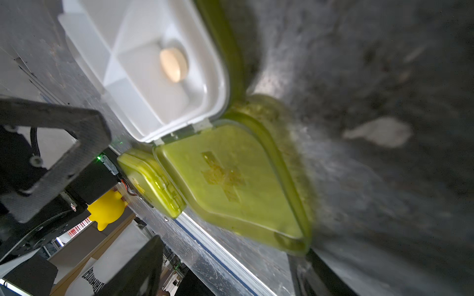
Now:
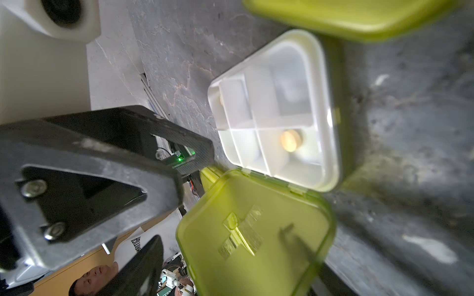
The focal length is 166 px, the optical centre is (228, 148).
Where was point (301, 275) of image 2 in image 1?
moved
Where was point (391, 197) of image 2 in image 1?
[323, 77]
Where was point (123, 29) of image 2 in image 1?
out of view
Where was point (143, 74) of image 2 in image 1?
[18, 58]
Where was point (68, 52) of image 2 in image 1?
out of view
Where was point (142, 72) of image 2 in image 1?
[17, 56]
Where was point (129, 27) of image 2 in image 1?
out of view
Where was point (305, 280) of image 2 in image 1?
moved
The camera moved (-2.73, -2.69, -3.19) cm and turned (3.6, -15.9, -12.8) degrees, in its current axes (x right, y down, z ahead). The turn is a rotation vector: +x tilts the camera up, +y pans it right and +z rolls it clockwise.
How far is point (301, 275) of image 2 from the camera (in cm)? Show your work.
Match in image 1: it moved, so can't triangulate
Estimated depth ~ 7.5 cm
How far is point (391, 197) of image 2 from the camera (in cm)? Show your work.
Match in image 1: (323, 77)
Lens distortion: small
Without the rotation = (323, 77) rotated by (-3.6, 15.9, 12.8) degrees = (411, 106)
Disparity in y = 106 - 197 = -91 px
Pixels from centre = 106 - 148 = -42 px
Depth = (focal length * move down - pixels from centre * move ahead) / disparity = (166 * (-2.69) - (-42) * (-3.19)) / (-91) = (-446.54 - 133.98) / (-91) = -580.52 / (-91) = 6.4 cm
